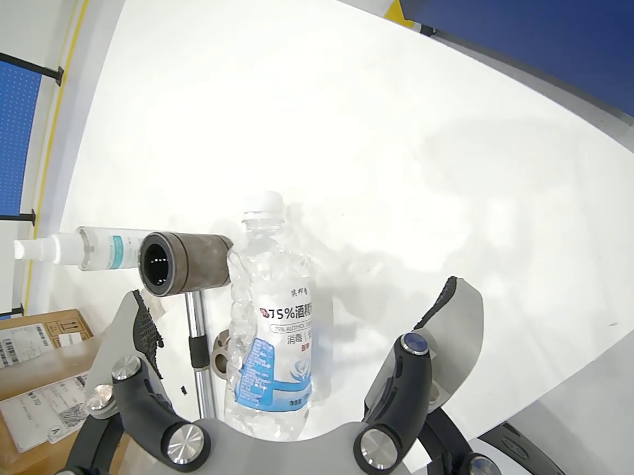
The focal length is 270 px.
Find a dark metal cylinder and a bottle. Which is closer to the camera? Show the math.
Dark metal cylinder: at (176, 263), depth: about 19.9 cm
Bottle: at (90, 247), depth: about 21.9 cm
Depths: 19.9 < 21.9
Answer: dark metal cylinder
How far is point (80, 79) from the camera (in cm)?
180.7
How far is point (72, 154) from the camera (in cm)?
196.5
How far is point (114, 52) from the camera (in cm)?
35.5
